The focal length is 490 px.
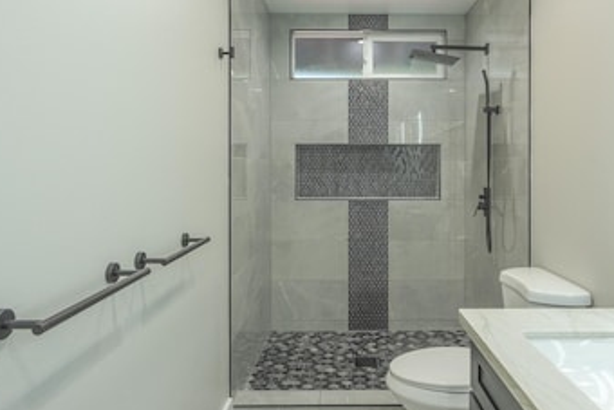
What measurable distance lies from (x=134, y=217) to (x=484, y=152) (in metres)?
2.32

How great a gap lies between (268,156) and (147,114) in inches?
82.0

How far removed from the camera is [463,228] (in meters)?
3.52

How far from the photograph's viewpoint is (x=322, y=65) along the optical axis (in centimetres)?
354

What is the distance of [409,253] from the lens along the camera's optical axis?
3.59 meters

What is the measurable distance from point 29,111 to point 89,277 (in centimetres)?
40

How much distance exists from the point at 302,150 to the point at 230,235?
142cm

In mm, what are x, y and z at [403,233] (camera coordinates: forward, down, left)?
(3579, 204, -732)

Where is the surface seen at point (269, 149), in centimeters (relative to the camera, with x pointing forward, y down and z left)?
(353, -42, 25)

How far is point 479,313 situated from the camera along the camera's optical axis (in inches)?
52.8

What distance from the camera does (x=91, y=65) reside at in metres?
1.10

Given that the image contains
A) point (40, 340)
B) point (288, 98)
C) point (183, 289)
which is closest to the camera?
point (40, 340)

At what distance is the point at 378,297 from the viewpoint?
362 cm

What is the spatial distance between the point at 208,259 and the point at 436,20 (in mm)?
2530

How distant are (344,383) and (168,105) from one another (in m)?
1.83

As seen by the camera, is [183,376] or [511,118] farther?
[511,118]

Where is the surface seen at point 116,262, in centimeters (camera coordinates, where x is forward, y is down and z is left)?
(126, 14, 46)

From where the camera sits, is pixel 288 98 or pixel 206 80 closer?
pixel 206 80

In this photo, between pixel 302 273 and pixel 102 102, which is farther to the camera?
pixel 302 273

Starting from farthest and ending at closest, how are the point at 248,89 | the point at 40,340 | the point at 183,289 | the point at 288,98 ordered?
the point at 288,98
the point at 248,89
the point at 183,289
the point at 40,340

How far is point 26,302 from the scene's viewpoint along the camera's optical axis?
0.92m

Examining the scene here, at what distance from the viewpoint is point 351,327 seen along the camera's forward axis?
3.64 meters

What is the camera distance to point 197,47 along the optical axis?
183 cm
